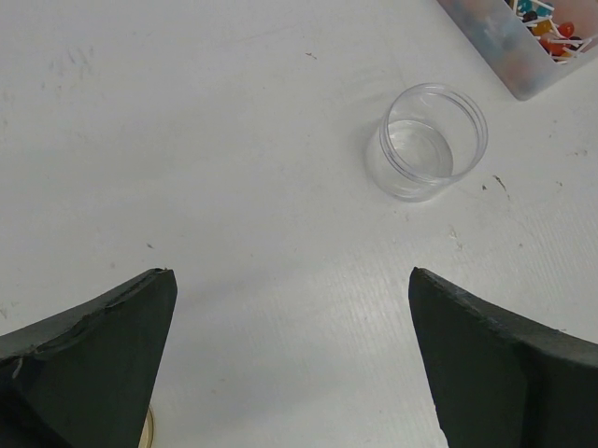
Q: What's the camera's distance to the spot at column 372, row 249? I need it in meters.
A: 0.357 m, roughly.
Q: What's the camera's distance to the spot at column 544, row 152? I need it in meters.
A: 0.380 m, roughly.
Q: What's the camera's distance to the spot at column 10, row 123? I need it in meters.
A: 0.378 m, roughly.
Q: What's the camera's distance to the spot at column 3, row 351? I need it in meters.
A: 0.072 m, roughly.
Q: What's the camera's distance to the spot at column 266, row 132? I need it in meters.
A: 0.379 m, roughly.
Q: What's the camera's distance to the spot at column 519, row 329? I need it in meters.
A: 0.088 m, roughly.
